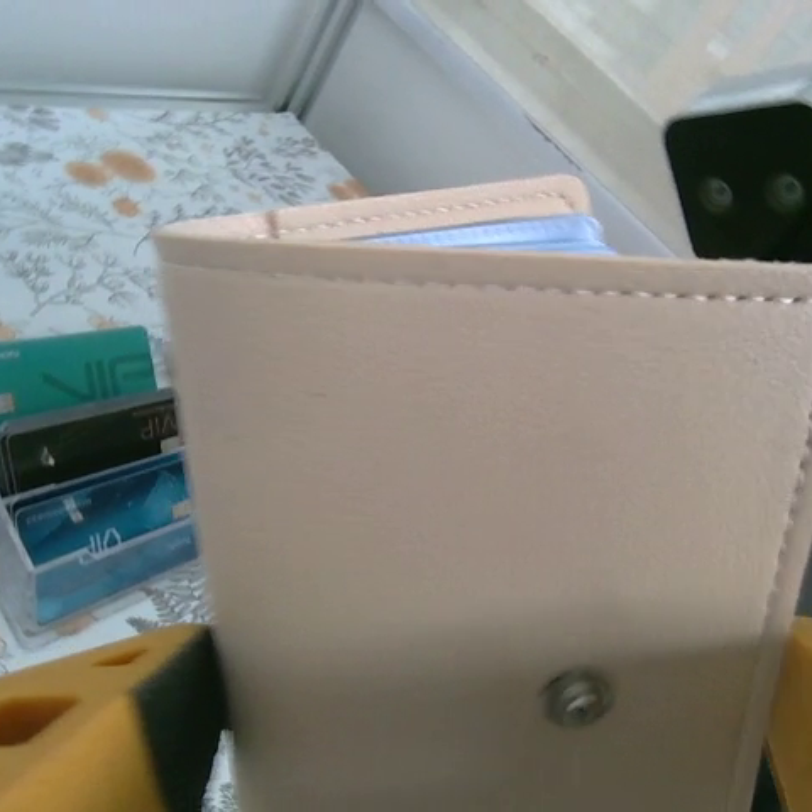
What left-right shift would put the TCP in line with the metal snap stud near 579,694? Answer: 11mm to the right
